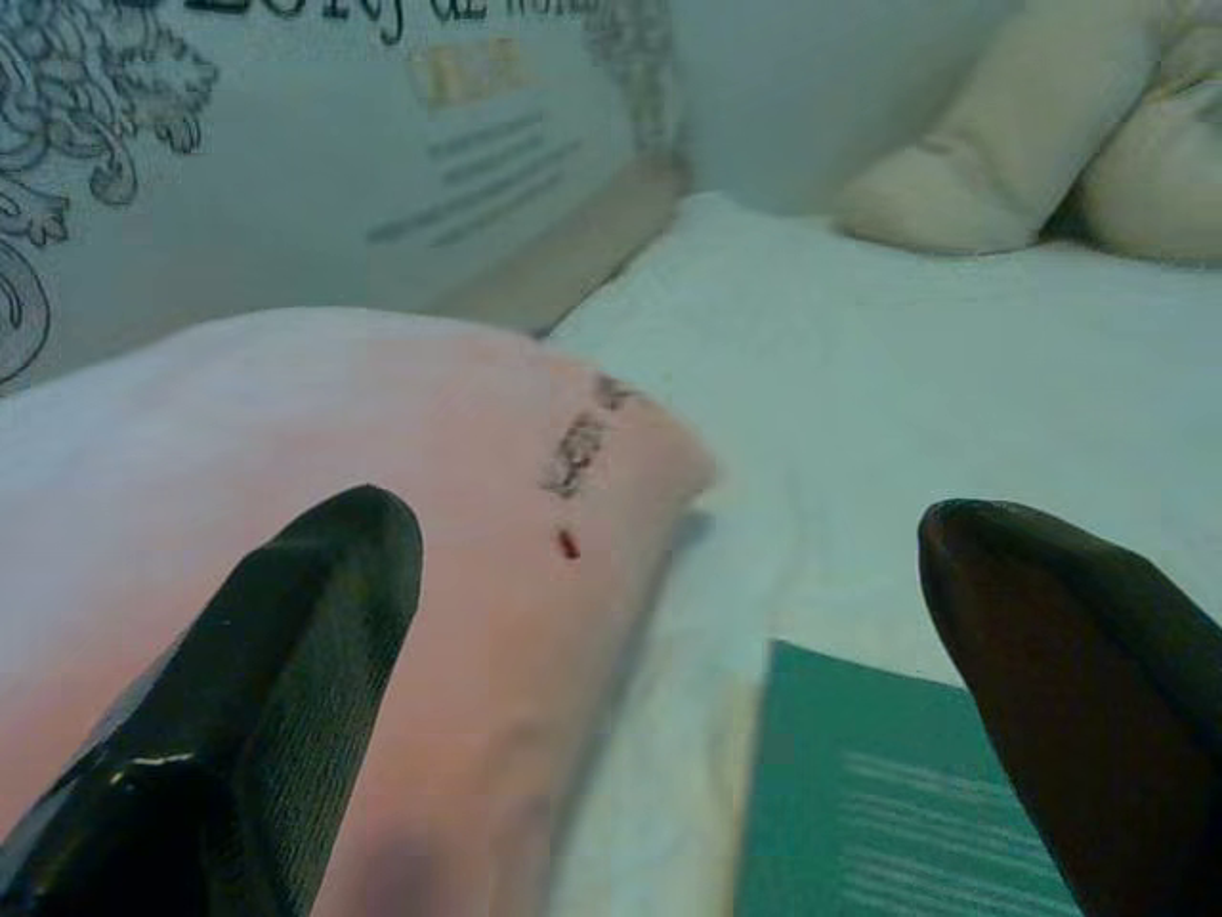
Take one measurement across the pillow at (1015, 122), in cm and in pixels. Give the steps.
Real size: about 17.1 cm
Endpoints: (971, 79), (1075, 180)
Size in the image = sqrt((1075 - 971)^2 + (180 - 79)^2) = 145 px
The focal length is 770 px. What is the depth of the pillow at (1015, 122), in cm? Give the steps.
Depth = focal length * real size / size in the image = 770 * 17.1 / 145 = 90.8 cm
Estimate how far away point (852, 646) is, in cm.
34.5
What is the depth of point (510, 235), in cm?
70.2
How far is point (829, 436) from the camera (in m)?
0.527
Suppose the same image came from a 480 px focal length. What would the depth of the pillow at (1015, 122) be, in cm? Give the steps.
Depth = focal length * real size / size in the image = 480 * 17.1 / 145 = 56.6 cm
